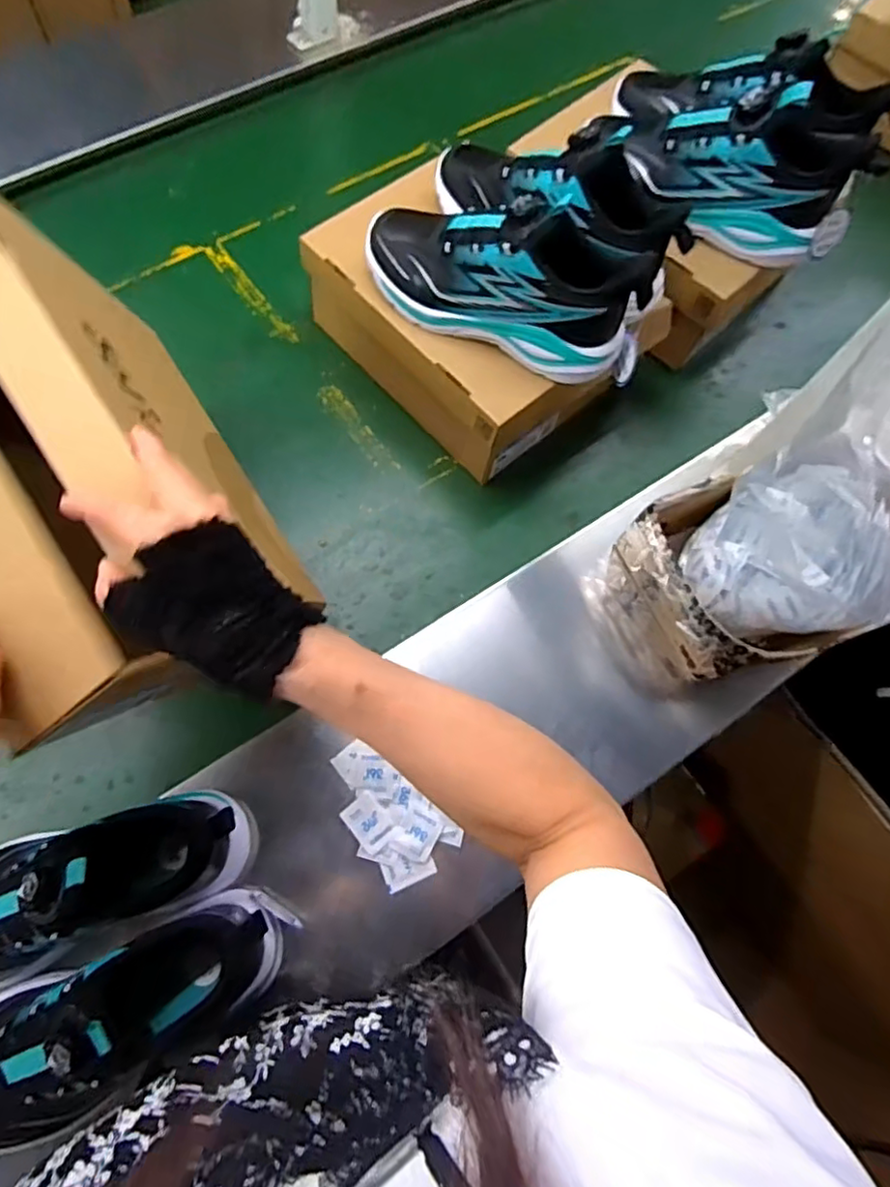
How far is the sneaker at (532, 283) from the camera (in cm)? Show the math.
Edges: (367, 229), (635, 340)
Actual span across the line of sight ≈ 27.0 cm
Span in the image = sqrt((635 - 367)^2 + (340 - 229)^2) = 290 px
Focal length ≈ 630 px
Depth = focal length * actual span / span in the image = 630 * 27.0 / 290 = 58.7 cm
